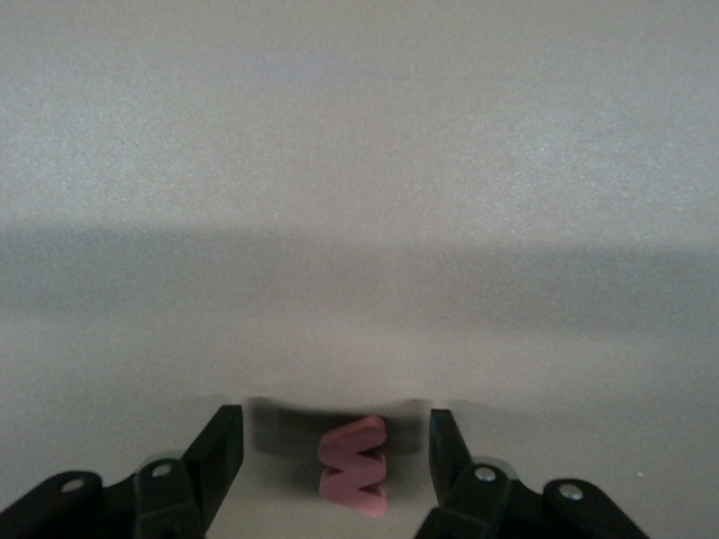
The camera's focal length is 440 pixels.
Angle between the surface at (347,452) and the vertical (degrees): 89°
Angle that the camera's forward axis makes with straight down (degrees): 6°
